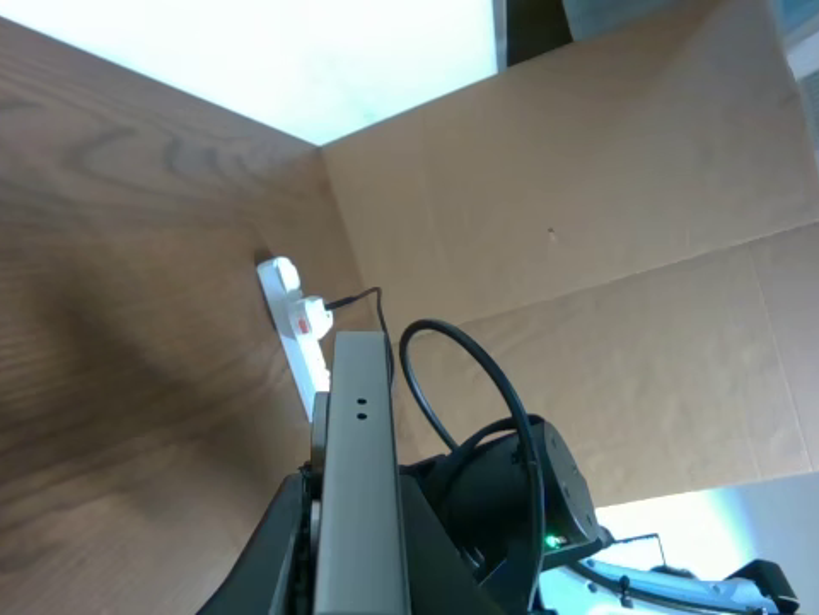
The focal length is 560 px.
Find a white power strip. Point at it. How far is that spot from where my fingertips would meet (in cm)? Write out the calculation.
Where the fingertips would meet: at (362, 504), depth: about 9.5 cm
White power strip: at (301, 315), depth: about 65.8 cm
Ahead = object depth - fingertip depth = 65.8 - 9.5 = 56.3 cm
Right of the fingertips: about -7.8 cm
Down from the fingertips: about -2.6 cm
Total distance = sqrt(ahead^2 + right^2 + down^2) = sqrt(56.3^2 + (-7.8)^2 + (-2.6)^2) = 56.9 cm
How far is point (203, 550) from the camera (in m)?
0.436
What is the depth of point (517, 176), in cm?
98.6
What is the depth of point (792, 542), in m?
3.187
